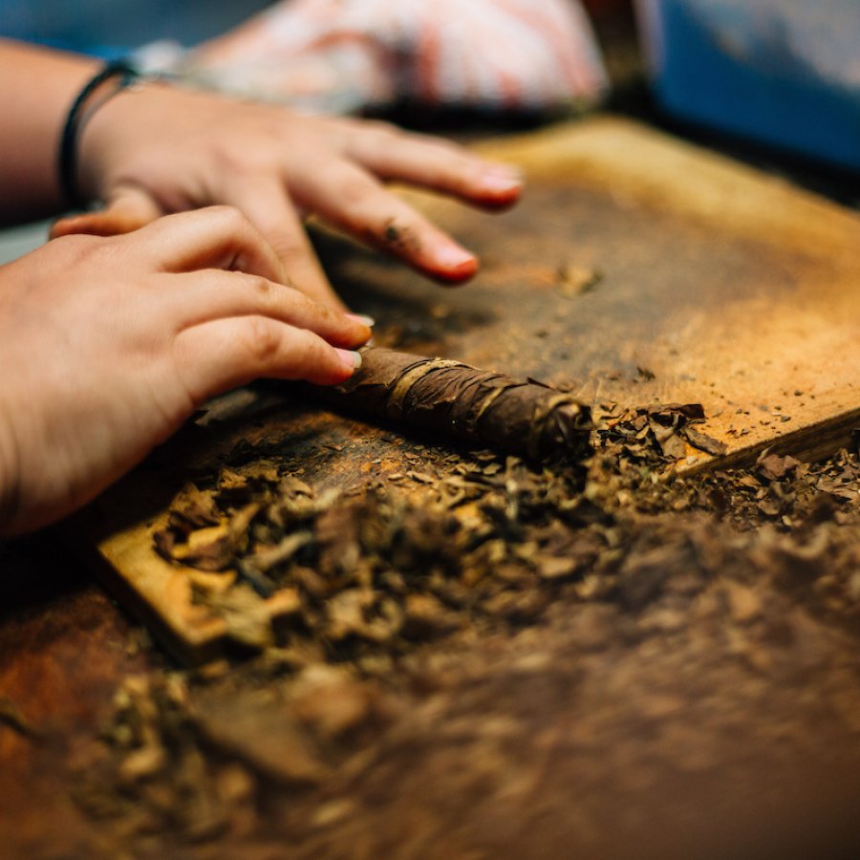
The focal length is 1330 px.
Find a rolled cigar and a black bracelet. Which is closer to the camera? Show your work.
Rolled cigar: pixel (463, 404), depth ≈ 37.7 cm
Black bracelet: pixel (75, 123), depth ≈ 51.1 cm
Comparison: 37.7 < 51.1
Answer: rolled cigar
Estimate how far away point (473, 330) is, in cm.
44.4
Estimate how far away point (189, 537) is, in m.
0.360
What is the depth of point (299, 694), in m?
0.323
